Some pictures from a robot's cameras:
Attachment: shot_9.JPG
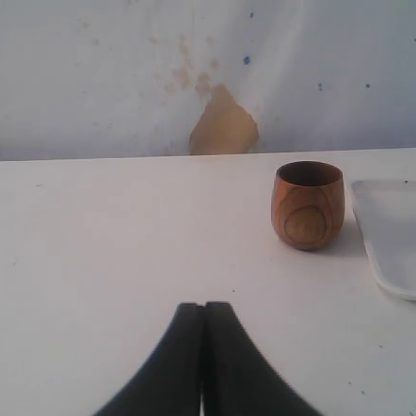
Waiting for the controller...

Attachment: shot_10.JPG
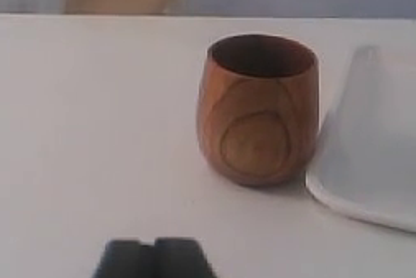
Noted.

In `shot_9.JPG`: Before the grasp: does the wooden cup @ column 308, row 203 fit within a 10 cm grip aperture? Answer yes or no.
Yes

